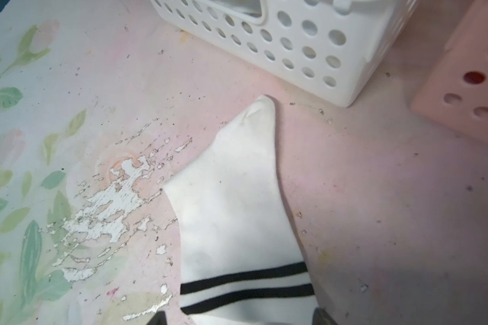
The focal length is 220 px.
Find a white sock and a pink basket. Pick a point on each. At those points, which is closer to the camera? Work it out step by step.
White sock: pixel (247, 294), depth ~ 14.0 cm
Pink basket: pixel (482, 93), depth ~ 10.2 cm
Depths: 10.2 < 14.0
Closer to the camera: pink basket
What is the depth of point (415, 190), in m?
0.133
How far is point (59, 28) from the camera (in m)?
0.258
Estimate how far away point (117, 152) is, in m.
0.194
